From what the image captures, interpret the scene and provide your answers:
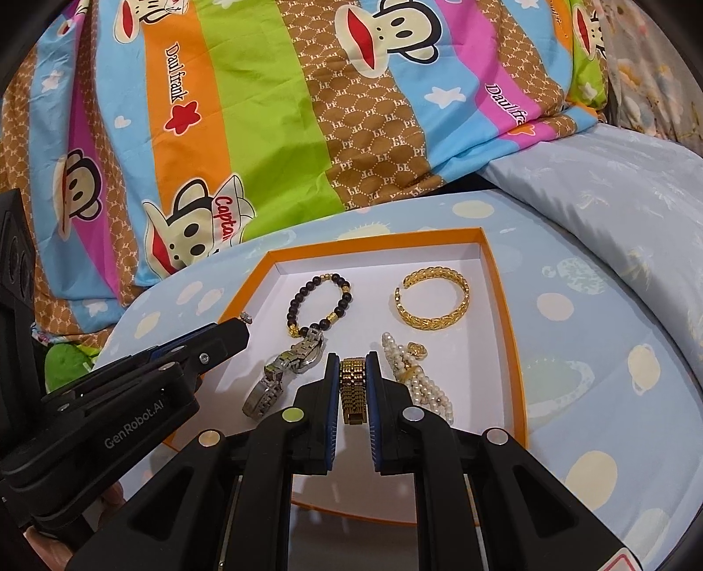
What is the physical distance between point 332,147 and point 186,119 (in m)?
0.259

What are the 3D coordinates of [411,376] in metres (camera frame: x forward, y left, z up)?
(0.144, -0.032, -0.045)

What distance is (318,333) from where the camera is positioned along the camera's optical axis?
0.191 meters

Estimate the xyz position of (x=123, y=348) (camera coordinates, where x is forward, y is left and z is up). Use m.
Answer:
(0.268, 0.315, -0.073)

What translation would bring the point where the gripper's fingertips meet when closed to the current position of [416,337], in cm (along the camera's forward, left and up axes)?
(4.8, -4.1, 0.9)

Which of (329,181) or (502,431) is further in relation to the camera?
(329,181)

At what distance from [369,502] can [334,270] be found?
0.646 ft

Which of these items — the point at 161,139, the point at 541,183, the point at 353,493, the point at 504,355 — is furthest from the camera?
the point at 161,139

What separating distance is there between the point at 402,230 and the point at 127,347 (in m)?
0.384

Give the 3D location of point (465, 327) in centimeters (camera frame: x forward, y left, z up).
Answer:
(17.0, -7.4, -2.1)

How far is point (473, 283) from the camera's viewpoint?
195 mm

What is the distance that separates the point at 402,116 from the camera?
12.97 inches

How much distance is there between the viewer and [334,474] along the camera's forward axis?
123 millimetres

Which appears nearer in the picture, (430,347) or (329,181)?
(430,347)

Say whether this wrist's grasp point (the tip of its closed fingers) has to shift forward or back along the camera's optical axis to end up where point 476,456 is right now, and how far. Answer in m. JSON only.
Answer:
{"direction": "back", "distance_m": 0.069}

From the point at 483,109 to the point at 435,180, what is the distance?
177 millimetres

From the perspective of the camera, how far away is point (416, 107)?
32.5 centimetres

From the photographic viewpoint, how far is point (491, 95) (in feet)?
1.081

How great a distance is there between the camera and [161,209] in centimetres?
33.6

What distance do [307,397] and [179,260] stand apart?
40.5 centimetres

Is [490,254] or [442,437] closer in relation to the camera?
[442,437]

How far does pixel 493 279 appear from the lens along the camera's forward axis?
0.543ft

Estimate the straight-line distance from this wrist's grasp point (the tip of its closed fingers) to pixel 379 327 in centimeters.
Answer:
6.7

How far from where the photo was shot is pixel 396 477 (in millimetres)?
114

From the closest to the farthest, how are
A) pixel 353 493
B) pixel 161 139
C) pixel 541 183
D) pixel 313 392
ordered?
pixel 313 392 < pixel 353 493 < pixel 541 183 < pixel 161 139

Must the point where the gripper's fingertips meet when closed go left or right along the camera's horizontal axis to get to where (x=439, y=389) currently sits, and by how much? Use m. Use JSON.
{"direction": "right", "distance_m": 0.045}

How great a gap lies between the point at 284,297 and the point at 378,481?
0.180 meters
